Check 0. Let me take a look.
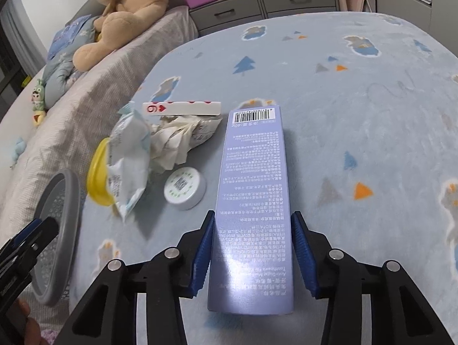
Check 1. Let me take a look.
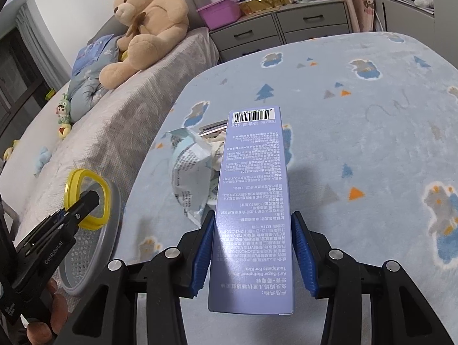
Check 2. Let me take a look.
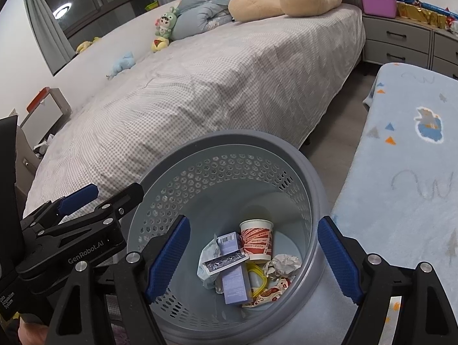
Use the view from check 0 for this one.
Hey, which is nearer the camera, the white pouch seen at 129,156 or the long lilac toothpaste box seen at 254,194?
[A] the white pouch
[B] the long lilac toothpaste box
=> [B]
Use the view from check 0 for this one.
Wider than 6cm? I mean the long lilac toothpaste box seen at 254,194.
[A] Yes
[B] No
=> [B]
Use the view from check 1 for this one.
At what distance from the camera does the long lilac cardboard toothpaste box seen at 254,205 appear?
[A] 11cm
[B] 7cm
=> [A]
